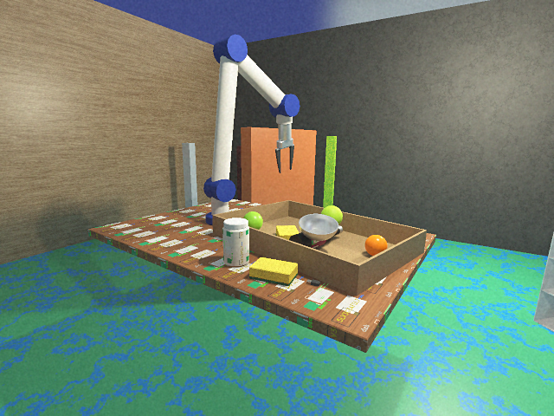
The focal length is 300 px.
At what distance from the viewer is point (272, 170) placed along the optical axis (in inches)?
87.15

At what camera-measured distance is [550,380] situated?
151.6 centimetres

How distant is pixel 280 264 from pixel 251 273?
78 millimetres

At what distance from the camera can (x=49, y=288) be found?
234.9 centimetres

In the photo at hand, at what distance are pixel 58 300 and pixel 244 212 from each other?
186.1cm

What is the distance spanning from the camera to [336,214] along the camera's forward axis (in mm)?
1025

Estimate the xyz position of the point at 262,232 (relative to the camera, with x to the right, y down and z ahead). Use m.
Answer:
(-0.043, 0.074, 0.908)

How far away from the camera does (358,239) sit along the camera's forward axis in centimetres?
107.6

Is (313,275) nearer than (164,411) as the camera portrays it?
Yes

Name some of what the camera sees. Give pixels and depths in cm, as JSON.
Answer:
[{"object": "sponge", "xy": [273, 271], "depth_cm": 74.5}, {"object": "bowl", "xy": [318, 226], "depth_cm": 96.9}, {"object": "jar", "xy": [235, 242], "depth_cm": 81.9}]

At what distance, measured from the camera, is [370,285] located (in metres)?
0.741

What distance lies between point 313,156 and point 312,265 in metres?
2.012

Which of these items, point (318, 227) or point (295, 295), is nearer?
point (295, 295)

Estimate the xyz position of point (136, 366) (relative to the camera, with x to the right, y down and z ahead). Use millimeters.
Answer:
(-728, 817, 1572)

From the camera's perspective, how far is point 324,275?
760mm

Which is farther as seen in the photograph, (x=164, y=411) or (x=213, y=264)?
(x=164, y=411)

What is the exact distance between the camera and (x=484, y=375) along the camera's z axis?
154.3 centimetres

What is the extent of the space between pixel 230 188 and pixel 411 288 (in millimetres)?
1892
